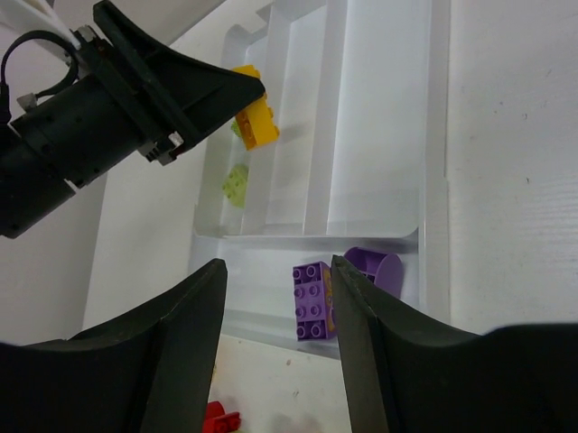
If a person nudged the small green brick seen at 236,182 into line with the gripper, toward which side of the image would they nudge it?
Right.
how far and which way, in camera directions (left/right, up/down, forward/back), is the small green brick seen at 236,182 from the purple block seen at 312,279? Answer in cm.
7.7 cm to the left; 9.0 cm up; 8.6 cm forward.
